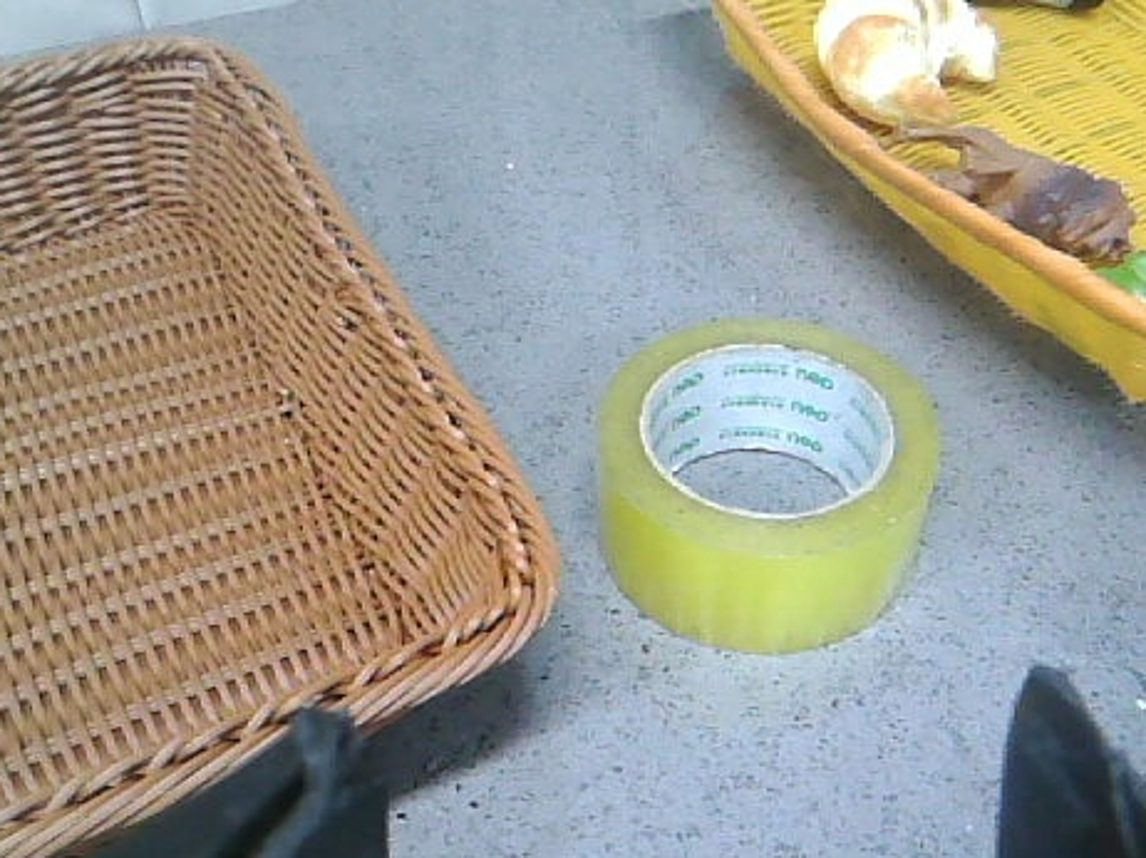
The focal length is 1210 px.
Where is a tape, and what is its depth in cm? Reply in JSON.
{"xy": [728, 576], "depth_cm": 36.2}
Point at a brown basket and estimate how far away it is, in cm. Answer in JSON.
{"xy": [226, 497], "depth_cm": 40.0}
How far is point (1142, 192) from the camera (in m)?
0.567
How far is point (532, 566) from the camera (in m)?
0.320
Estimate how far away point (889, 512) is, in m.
0.367
